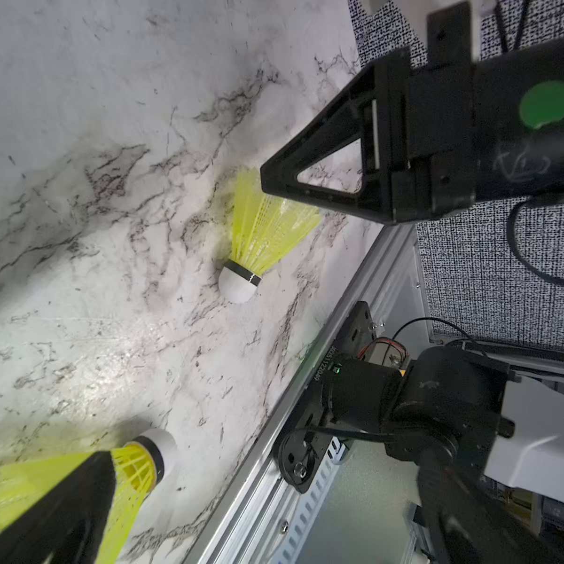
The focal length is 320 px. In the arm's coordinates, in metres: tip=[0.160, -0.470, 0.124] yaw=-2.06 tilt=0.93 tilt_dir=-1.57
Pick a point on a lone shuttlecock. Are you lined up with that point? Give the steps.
Lone shuttlecock: at (142, 463)
Spot straight below the gripper: (104, 380)
Offset right in the picture ≈ 0.004 m
Offset up in the picture ≈ -0.034 m
Picture right, in the arm's axes = (cos(yaw), sin(yaw)) = (cos(-2.06), sin(-2.06)) = (-0.470, -0.883)
Picture up, in the arm's axes = (-sin(yaw), cos(yaw)) = (0.883, -0.470)
Move = offset right * picture right + offset up * picture up = 0.004 * (-0.470, -0.883) + (-0.034) * (0.883, -0.470) = (-0.032, 0.012) m
New position = tip + move = (0.160, -0.470) + (-0.032, 0.012) = (0.128, -0.458) m
Distance to move = sqrt((-0.032)^2 + 0.012^2) = 0.034 m
Lined up (within 0.02 m)? 0.034 >= 0.02, so no
